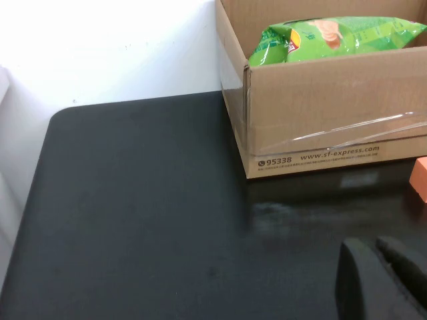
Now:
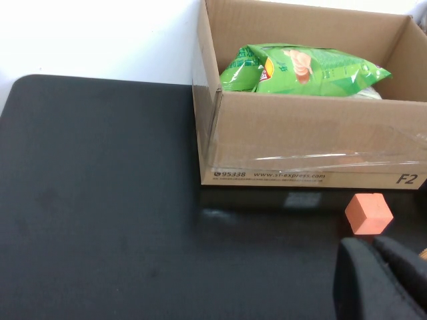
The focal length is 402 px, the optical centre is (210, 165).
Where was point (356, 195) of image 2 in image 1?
[419, 160]
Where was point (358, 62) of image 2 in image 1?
[389, 20]
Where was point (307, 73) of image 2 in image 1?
[337, 38]
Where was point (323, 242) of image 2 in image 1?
[392, 216]
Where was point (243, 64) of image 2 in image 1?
[268, 46]
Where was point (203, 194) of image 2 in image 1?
[250, 189]
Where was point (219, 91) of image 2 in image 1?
[247, 68]
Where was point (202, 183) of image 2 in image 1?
[247, 176]
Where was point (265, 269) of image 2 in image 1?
[332, 252]
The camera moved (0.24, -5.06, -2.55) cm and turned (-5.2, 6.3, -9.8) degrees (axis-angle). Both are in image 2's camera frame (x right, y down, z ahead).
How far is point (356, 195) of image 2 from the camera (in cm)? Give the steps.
Same point in image 1: (419, 160)
Lens distortion: small
With the camera's turn undone = (419, 160) rotated by (5.2, -6.3, 9.8) degrees = (367, 155)
Disparity in y = 155 - 195 = -40 px
Pixels from centre = 155 - 165 = -10 px
Depth = (focal length × move down - pixels from centre × move ahead) / disparity = (402 × (-5.06) - (-10) × (-2.55)) / (-40) = (-2034.12 - 25.5) / (-40) = -2059.62 / (-40) = 51.5 cm
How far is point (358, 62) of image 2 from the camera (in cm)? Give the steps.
Same point in image 1: (389, 20)
Lens distortion: small
With the camera's turn undone = (389, 20) rotated by (5.2, -6.3, 9.8) degrees = (368, 14)
Disparity in y = 14 - 62 = -48 px
Pixels from centre = 14 - 165 = -151 px
Depth = (focal length × move down - pixels from centre × move ahead) / disparity = (402 × (-5.06) - (-151) × (-2.55)) / (-48) = (-2034.12 - 385.05) / (-48) = -2419.17 / (-48) = 50.4 cm
